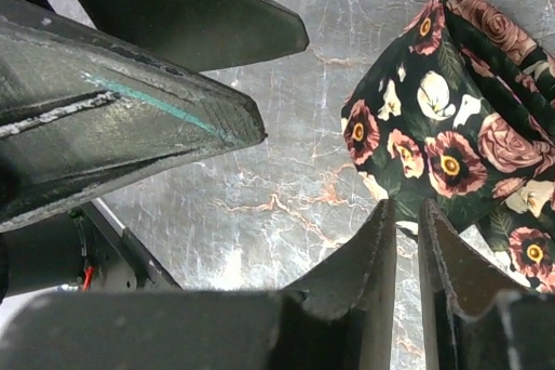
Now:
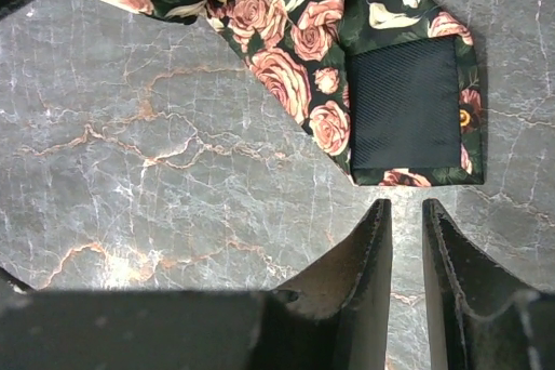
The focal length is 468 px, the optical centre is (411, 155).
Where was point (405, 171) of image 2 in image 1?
out of view
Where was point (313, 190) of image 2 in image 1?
hidden
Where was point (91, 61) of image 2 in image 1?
[283, 137]
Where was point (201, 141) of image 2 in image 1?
hidden
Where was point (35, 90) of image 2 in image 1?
[231, 152]
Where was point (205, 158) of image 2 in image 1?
hidden
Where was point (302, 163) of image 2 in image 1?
hidden
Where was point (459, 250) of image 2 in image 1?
on the gripper
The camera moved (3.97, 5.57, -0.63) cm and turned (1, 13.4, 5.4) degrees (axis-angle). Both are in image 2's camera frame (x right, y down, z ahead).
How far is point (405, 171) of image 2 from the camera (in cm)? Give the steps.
In image 1: out of view, so can't triangulate
Depth ≈ 18.8 cm
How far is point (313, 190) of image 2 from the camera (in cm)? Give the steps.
In image 1: hidden, so can't triangulate
Depth ≈ 20.9 cm
